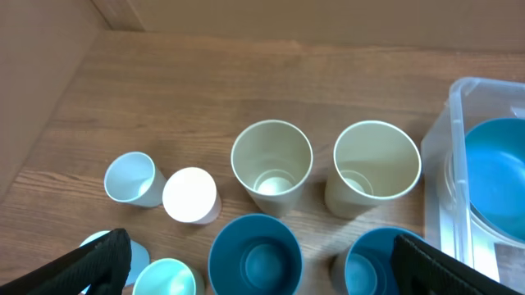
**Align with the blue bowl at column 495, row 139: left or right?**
Right.

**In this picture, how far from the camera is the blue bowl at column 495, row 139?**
386 millimetres.

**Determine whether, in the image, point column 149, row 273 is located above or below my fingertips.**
Below.

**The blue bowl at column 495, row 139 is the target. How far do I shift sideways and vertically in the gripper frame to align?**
Right 339 millimetres / down 86 millimetres.

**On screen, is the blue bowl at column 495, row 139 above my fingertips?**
Yes.

